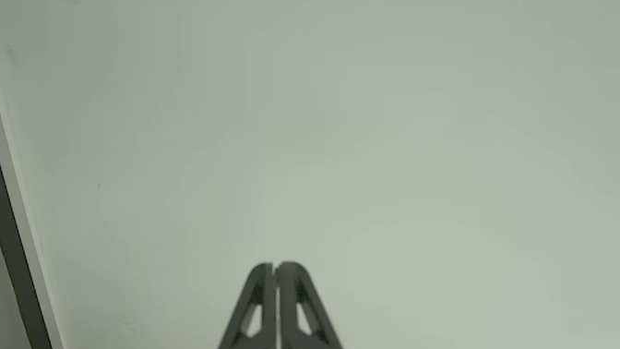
Input: Of point [353, 82] and point [494, 266], which lies nearer to the camera?
Output: point [353, 82]
Input: I'd like the distance from the camera to the white wall seen at [413, 118]. I need it in cm. Just the number.
Output: 69.9
Input: Point [510, 39] and point [401, 321]: which of them is farther from the lens?
Output: point [401, 321]
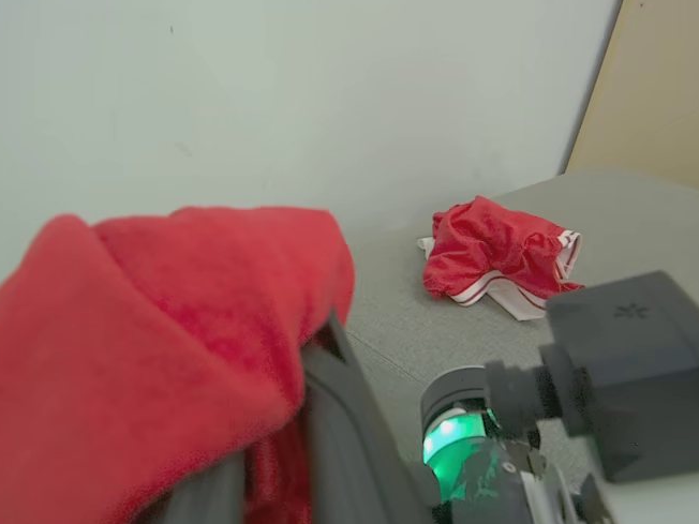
Input: Of point [608, 190] and the red white-striped garment seen at [502, 260], which lies nearer to the camera?
Output: red white-striped garment seen at [502, 260]
Input: I'd like the distance from the camera to point [593, 329]. I need it in cm. Just the number.
Output: 11.7
Input: Point [690, 138] and point [469, 26]: which of them is farther from the lens?
Output: point [690, 138]
